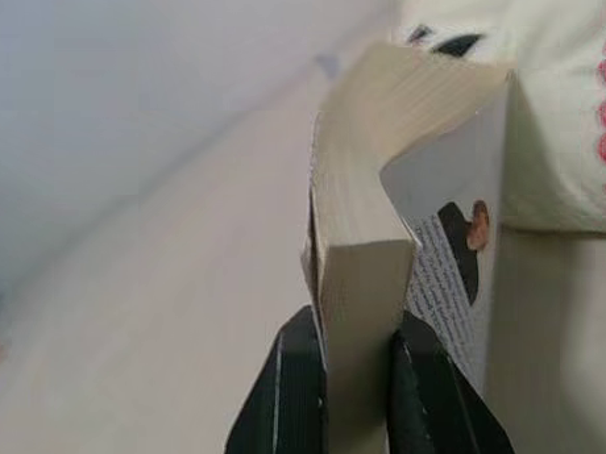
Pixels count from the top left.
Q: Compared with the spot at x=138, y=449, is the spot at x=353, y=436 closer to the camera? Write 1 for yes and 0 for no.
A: 1
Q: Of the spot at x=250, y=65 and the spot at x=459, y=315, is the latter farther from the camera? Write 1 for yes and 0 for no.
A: 0
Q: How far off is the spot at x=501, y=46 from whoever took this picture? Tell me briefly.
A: Relative to the camera, the spot at x=501, y=46 sits at a depth of 25 centimetres.
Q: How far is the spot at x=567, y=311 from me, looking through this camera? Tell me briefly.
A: The distance from the camera to the spot at x=567, y=311 is 22 centimetres.
